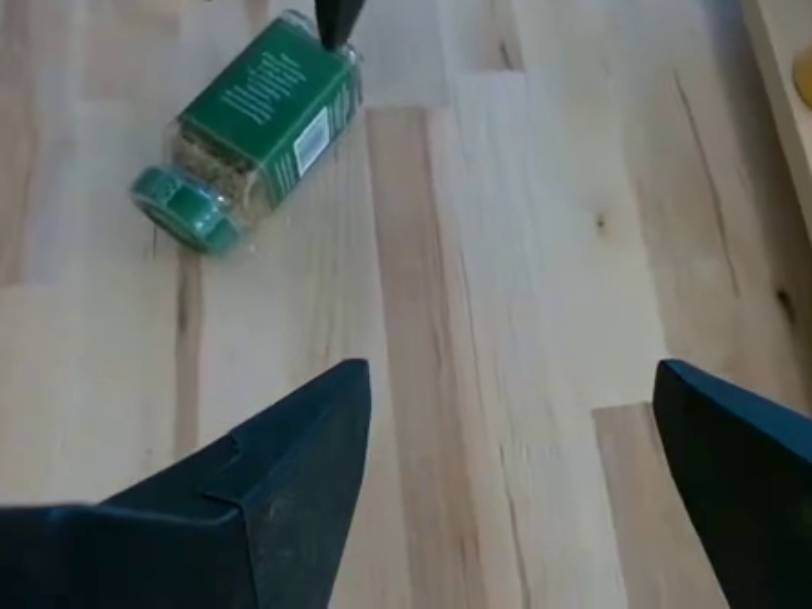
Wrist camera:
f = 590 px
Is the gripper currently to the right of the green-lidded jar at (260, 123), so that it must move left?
yep

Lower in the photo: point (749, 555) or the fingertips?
point (749, 555)

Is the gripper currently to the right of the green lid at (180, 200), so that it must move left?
yep

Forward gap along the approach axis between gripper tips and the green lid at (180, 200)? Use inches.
approximately 4.9 in

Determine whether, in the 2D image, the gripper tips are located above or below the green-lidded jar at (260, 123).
below

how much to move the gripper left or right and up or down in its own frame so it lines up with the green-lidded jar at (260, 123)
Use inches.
3.5 in to the left / 1.3 in up

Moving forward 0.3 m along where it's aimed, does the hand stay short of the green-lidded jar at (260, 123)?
nope

